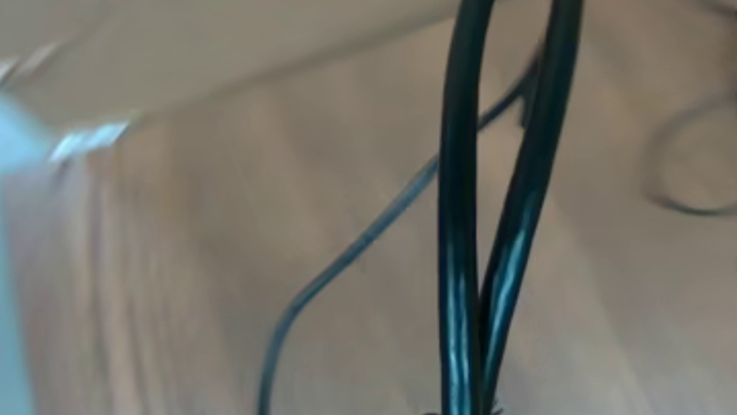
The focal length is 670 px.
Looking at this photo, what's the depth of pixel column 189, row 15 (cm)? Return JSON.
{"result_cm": 52.8}
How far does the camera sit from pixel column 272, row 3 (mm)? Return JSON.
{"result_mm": 543}
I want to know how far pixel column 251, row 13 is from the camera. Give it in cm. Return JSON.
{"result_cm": 54.5}
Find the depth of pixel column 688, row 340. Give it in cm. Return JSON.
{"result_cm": 48.4}
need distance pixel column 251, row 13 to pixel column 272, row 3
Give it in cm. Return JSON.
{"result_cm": 1.8}
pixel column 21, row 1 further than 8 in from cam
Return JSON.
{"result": true}
